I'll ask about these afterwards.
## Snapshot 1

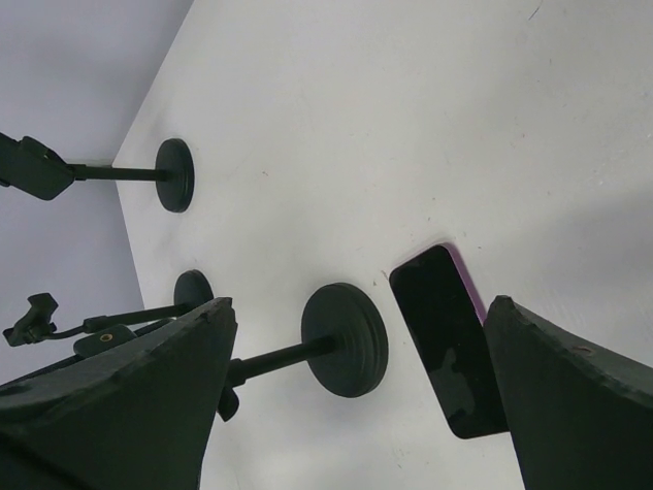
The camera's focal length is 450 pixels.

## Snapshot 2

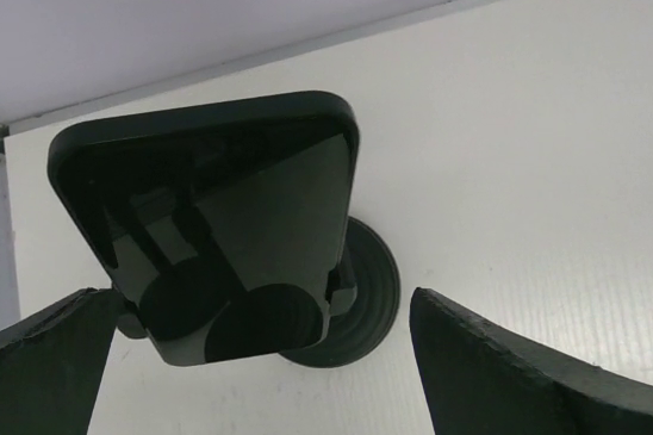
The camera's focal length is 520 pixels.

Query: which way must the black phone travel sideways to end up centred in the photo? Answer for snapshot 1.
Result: Left.
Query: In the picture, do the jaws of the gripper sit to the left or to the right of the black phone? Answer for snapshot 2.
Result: Right.
